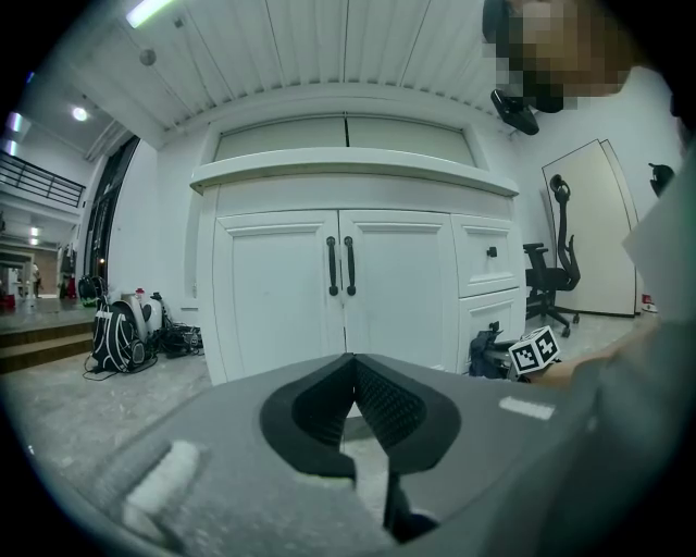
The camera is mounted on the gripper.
| pixel (322, 373) z-depth | 8.1 centimeters |
| Euclidean distance pixel (482, 299) to pixel (460, 199) | 28.2 centimeters |
| camera depth of pixel (325, 236) | 33.4 centimeters |
| additional distance pixel (482, 299) beyond pixel (376, 163) | 5.5 centimeters |
| sensor-to-pixel (370, 393) distance | 8.6 centimeters |
